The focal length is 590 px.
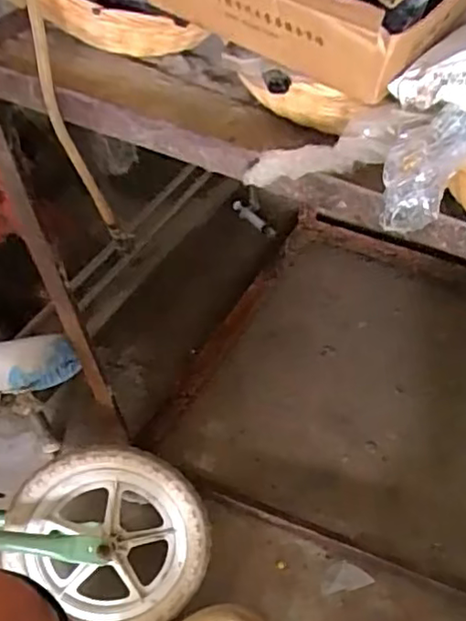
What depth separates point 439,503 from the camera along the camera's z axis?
0.881 meters

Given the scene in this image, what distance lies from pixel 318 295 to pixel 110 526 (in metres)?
0.646

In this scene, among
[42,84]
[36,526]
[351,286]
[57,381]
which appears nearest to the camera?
[42,84]

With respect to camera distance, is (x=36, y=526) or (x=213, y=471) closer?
(x=36, y=526)

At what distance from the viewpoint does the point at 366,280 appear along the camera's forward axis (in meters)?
1.281

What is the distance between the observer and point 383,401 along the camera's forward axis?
1056 mm

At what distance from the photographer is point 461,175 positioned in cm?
38.0

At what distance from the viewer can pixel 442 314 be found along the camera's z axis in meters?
1.209

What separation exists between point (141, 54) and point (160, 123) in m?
0.116

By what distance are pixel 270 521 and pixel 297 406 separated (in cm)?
24.4

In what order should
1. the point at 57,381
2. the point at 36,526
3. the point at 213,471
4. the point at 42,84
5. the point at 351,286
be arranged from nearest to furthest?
the point at 42,84, the point at 36,526, the point at 57,381, the point at 213,471, the point at 351,286

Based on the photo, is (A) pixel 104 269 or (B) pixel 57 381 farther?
(A) pixel 104 269

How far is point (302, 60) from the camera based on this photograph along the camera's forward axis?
45.1 cm

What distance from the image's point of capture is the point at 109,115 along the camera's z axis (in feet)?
1.658

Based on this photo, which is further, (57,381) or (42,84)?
(57,381)

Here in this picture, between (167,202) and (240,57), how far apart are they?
25.98 inches

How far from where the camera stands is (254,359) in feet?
3.695

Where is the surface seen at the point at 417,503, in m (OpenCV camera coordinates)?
(0.298, 0.314, 0.888)

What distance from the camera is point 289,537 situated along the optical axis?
85.4 centimetres

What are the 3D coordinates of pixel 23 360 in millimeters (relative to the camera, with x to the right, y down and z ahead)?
(-238, 70, 750)

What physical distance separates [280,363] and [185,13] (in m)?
0.712

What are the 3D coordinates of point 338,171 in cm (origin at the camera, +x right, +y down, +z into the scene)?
(7.9, -9.3, 44.9)

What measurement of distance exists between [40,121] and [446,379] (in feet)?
2.693
